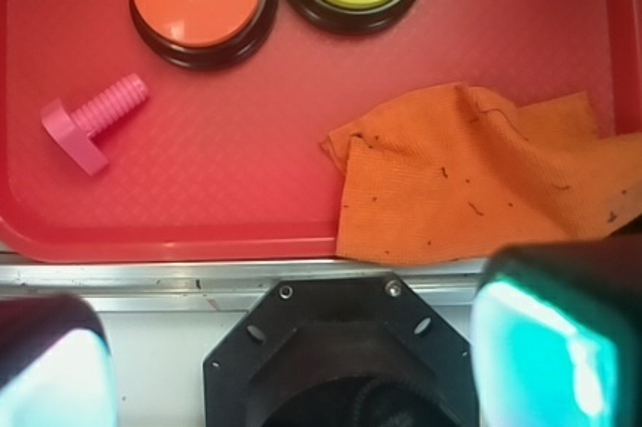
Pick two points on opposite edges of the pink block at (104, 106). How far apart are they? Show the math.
True span ≈ 5.8 cm
Edge pixels: (62, 150), (136, 75)
Span in the image = √((136 - 62)² + (150 - 75)²) = 105 px
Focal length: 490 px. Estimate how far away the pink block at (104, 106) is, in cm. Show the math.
Distance from the camera = focal length × true span / span in the image = 490 × 5.8 / 105 = 27.1 cm
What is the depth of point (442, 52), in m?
0.296
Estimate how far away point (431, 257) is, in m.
0.272
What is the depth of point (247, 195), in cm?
28.6
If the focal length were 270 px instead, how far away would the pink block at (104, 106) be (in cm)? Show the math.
Distance from the camera = focal length × true span / span in the image = 270 × 5.8 / 105 = 14.9 cm
